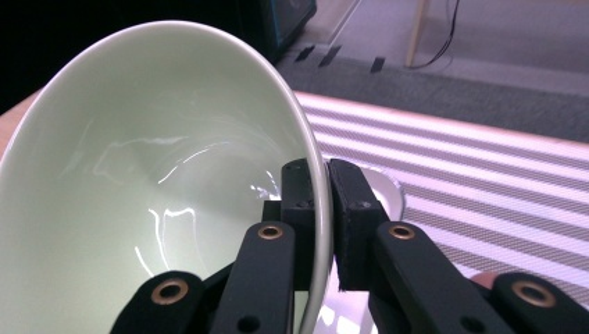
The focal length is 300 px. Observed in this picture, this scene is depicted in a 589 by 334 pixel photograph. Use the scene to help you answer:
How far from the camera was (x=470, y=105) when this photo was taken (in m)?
1.243

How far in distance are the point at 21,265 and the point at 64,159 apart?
48mm

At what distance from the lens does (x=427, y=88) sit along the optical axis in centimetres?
133.6

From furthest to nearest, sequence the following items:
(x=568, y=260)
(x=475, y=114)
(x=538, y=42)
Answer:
(x=538, y=42) > (x=475, y=114) > (x=568, y=260)

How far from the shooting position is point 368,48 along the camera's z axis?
1584mm

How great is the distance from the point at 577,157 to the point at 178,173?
307mm

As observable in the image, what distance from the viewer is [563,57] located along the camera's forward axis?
4.508ft

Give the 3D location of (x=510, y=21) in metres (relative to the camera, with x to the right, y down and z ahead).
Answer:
(1.165, -0.779, 1.610)

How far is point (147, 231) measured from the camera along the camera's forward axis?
0.550 feet

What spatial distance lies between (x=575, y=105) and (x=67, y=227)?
162.9cm

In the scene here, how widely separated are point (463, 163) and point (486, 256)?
8.2 centimetres

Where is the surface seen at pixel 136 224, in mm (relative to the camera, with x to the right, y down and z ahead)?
(-87, 32, 166)

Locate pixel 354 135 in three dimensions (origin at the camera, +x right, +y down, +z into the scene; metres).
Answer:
(0.058, -0.029, 0.287)

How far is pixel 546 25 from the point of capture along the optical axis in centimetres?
155.3

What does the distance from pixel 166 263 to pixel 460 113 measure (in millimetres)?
1319

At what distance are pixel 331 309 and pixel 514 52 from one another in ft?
5.725

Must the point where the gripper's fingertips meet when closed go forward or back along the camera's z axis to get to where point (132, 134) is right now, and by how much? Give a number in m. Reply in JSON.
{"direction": "forward", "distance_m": 0.049}

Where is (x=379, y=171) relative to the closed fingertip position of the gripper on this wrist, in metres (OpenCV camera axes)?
(0.058, -0.003, 0.121)

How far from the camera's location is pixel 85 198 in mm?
152

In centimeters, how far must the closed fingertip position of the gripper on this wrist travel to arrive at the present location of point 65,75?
11.2

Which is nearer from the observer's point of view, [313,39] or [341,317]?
[341,317]

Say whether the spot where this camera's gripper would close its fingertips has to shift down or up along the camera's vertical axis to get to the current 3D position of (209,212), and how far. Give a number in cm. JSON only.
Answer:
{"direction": "down", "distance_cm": 1.9}

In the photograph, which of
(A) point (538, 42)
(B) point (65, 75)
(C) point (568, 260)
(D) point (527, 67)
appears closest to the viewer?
(B) point (65, 75)

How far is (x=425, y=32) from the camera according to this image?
161.8 cm

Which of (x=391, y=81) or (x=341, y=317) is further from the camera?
(x=391, y=81)

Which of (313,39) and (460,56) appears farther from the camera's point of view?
(313,39)

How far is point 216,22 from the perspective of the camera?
1.249 meters
